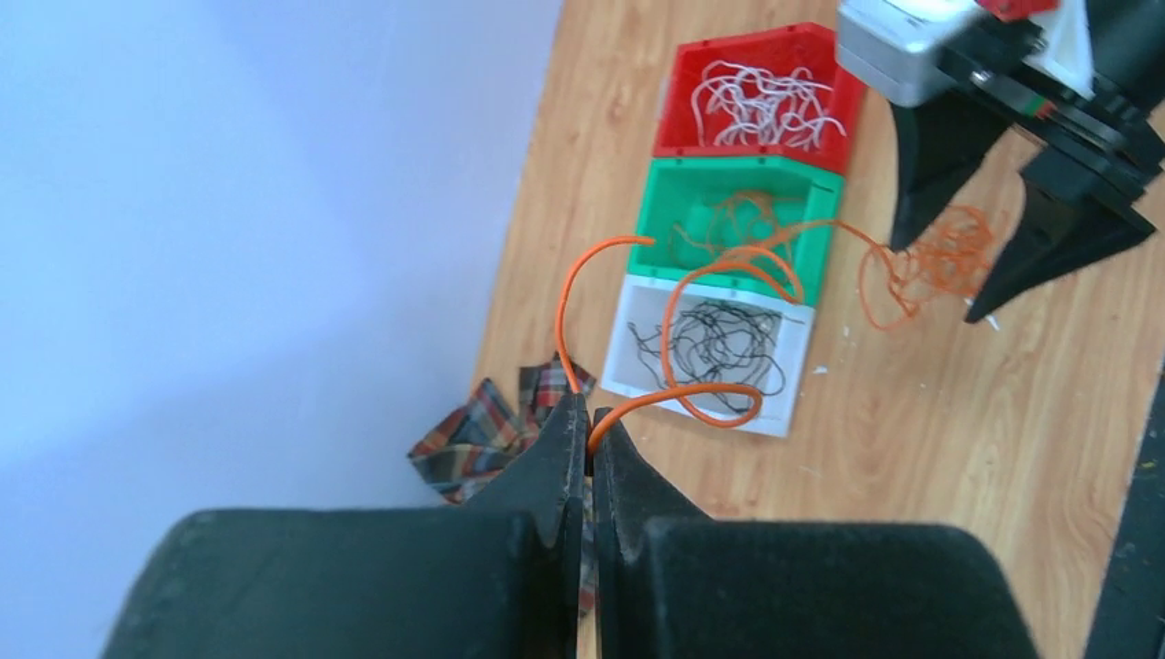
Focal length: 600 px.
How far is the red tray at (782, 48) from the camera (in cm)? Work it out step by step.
Physical span ~ 18.3 cm
Edges: (670, 84), (860, 101)
Span in pixels = sqrt((860 - 670)**2 + (101 - 84)**2) = 191 px
Distance = focal length * physical span / span in pixels = 600 * 18.3 / 191 = 57.5 cm
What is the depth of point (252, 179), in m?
0.59
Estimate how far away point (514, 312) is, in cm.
81.8
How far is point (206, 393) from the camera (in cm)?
60.1
